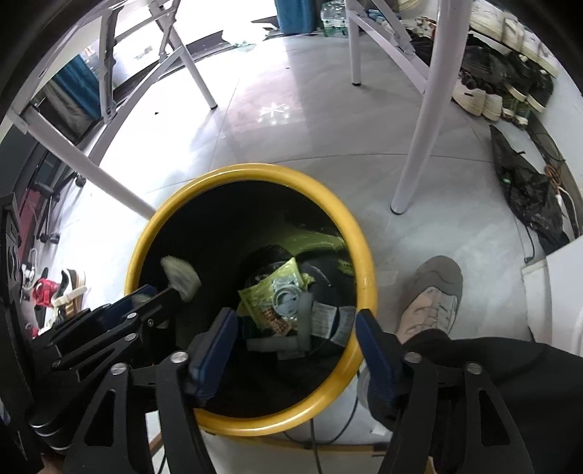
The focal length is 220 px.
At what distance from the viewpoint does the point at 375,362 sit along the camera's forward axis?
8.1cm

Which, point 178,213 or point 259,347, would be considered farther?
point 259,347

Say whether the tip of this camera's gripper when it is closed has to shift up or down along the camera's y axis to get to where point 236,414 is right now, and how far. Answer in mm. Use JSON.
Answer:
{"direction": "down", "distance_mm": 97}

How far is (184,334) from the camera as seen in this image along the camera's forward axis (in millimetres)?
255

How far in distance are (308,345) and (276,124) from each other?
0.541 meters

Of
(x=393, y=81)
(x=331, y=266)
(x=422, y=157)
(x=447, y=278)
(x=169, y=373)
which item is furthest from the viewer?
(x=393, y=81)

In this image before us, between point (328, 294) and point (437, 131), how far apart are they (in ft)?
0.968

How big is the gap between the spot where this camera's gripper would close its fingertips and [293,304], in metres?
0.233

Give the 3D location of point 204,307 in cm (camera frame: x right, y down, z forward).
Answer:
(-14.3, 8.4, 32.1)

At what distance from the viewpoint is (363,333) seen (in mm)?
98

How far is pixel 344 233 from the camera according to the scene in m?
0.159

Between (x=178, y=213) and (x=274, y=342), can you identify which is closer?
(x=178, y=213)

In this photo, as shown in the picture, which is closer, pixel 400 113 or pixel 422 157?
pixel 422 157

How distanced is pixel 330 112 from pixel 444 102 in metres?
0.436

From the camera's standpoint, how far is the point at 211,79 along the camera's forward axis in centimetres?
74.3

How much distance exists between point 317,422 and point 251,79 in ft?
3.440

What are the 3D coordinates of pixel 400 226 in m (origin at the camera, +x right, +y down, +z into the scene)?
(0.196, -0.050, 0.394)

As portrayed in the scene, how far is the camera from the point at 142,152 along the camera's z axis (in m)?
0.646

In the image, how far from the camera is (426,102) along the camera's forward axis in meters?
0.170

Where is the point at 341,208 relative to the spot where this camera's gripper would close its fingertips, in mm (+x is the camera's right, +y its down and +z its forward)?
(31, -69, 32)

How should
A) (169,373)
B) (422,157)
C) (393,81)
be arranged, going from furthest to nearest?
(393,81)
(422,157)
(169,373)

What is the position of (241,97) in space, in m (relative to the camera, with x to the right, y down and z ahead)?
(-0.192, -0.534, 0.623)

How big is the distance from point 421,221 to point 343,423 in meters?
0.404

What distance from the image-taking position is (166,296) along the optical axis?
136mm

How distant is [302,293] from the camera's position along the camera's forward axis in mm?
355

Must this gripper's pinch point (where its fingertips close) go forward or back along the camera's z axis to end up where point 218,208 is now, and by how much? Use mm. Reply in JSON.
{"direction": "forward", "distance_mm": 107}

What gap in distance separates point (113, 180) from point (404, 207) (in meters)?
0.521
